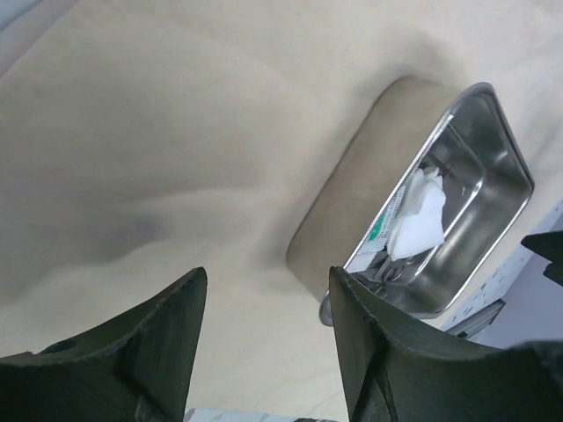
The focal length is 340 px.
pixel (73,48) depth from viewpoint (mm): 105
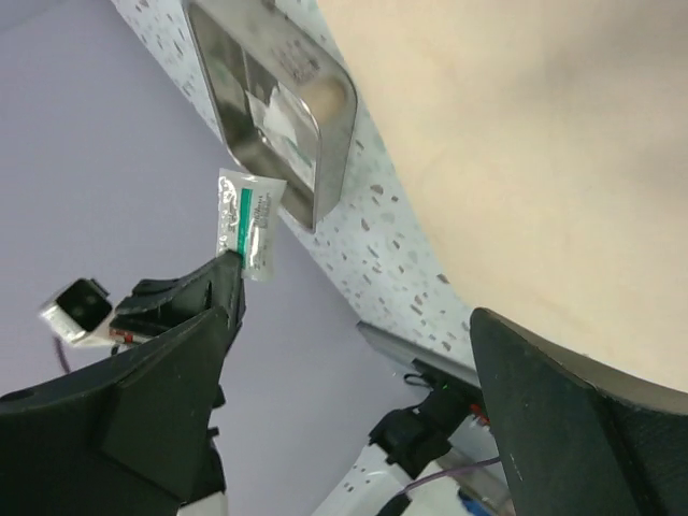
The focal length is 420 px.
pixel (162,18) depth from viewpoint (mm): 499
